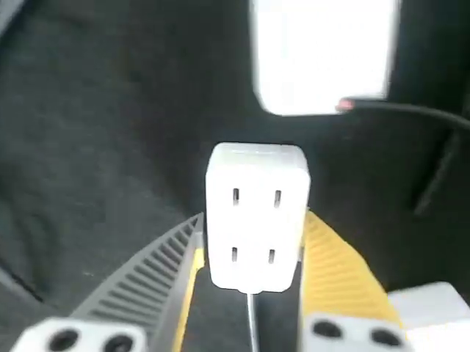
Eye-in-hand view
**Does the white plug located at [257, 182] measure less than 0.018 m from side to side?**
Nope.

**Camera-to-white plug located at [257, 182] range? [m]**
The white plug located at [257, 182] sits about 0.096 m away.

